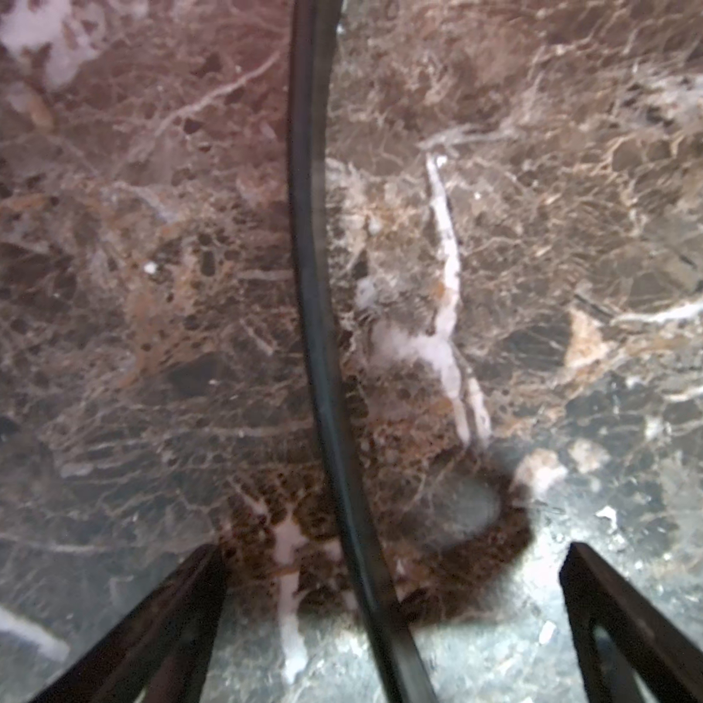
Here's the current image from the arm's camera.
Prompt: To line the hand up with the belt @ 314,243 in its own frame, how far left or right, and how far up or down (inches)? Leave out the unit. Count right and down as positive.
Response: -0.7, -2.6

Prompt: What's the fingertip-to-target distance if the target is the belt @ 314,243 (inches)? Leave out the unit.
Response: 2.9

